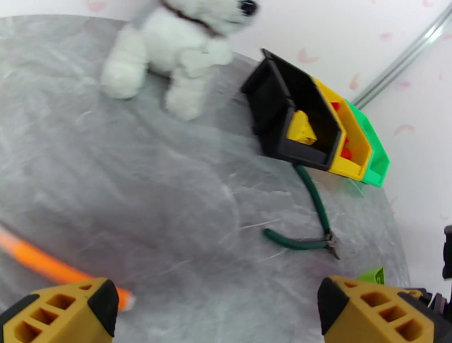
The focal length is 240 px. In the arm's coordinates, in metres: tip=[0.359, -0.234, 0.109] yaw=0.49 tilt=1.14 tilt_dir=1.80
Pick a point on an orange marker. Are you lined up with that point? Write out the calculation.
Orange marker: at (37, 258)
Where the gripper would land if lowered vertically: (158, 301)
Error right in the picture ≈ -0.100 m
Error up in the picture ≈ 0.009 m
Picture right, in the arm's axes = (cos(yaw), sin(yaw)) = (cos(0.49), sin(0.49)) = (0.882, 0.471)
Picture up, in the arm's axes = (-sin(yaw), cos(yaw)) = (-0.471, 0.882)
Move = error right * picture right + error up * picture up = -0.100 * (0.882, 0.471) + 0.009 * (-0.471, 0.882) = (-0.092, -0.039) m
Target = tip + move = (0.359, -0.234) + (-0.092, -0.039) = (0.267, -0.273) m
Distance to move = sqrt((-0.092)^2 + (-0.039)^2) = 0.100 m
Lined up (within 0.02 m)? 0.100 >= 0.02, so no
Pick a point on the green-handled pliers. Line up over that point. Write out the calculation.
Green-handled pliers: at (330, 242)
Where the gripper would land if lowered vertically: (158, 301)
Error right in the picture ≈ 0.222 m
Error up in the picture ≈ 0.078 m
Picture right, in the arm's axes = (cos(yaw), sin(yaw)) = (cos(0.49), sin(0.49)) = (0.882, 0.471)
Picture up, in the arm's axes = (-sin(yaw), cos(yaw)) = (-0.471, 0.882)
Move = error right * picture right + error up * picture up = 0.222 * (0.882, 0.471) + 0.078 * (-0.471, 0.882) = (0.159, 0.173) m
Target = tip + move = (0.359, -0.234) + (0.159, 0.173) = (0.518, -0.061) m
Distance to move = sqrt(0.159^2 + 0.173^2) = 0.235 m
Lined up to begin with (within 0.02 m)? 0.235 >= 0.02, so no
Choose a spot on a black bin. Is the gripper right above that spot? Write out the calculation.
Black bin: at (278, 89)
Where the gripper would land if lowered vertically: (158, 301)
Error right in the picture ≈ 0.105 m
Error up in the picture ≈ 0.251 m
Picture right, in the arm's axes = (cos(yaw), sin(yaw)) = (cos(0.49), sin(0.49)) = (0.882, 0.471)
Picture up, in the arm's axes = (-sin(yaw), cos(yaw)) = (-0.471, 0.882)
Move = error right * picture right + error up * picture up = 0.105 * (0.882, 0.471) + 0.251 * (-0.471, 0.882) = (-0.026, 0.271) m
Target = tip + move = (0.359, -0.234) + (-0.026, 0.271) = (0.333, 0.037) m
Distance to move = sqrt((-0.026)^2 + 0.271^2) = 0.272 m
Lined up (within 0.02 m)? 0.272 >= 0.02, so no
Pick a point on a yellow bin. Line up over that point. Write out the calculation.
Yellow bin: at (353, 169)
Where the gripper would land if lowered vertically: (158, 301)
Error right in the picture ≈ 0.309 m
Error up in the picture ≈ 0.212 m
Picture right, in the arm's axes = (cos(yaw), sin(yaw)) = (cos(0.49), sin(0.49)) = (0.882, 0.471)
Picture up, in the arm's axes = (-sin(yaw), cos(yaw)) = (-0.471, 0.882)
Move = error right * picture right + error up * picture up = 0.309 * (0.882, 0.471) + 0.212 * (-0.471, 0.882) = (0.173, 0.333) m
Target = tip + move = (0.359, -0.234) + (0.173, 0.333) = (0.532, 0.099) m
Distance to move = sqrt(0.173^2 + 0.333^2) = 0.375 m
Lined up to begin with (within 0.02 m)? 0.375 >= 0.02, so no
